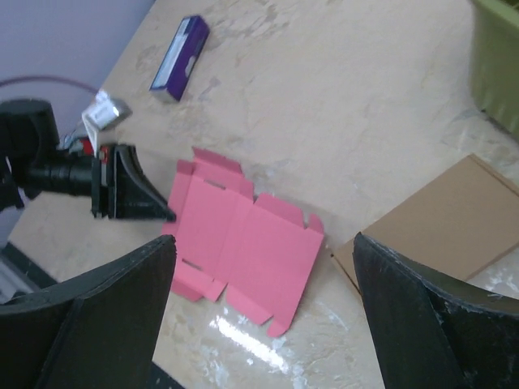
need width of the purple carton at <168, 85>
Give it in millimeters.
56

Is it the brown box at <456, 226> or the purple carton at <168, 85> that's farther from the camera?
purple carton

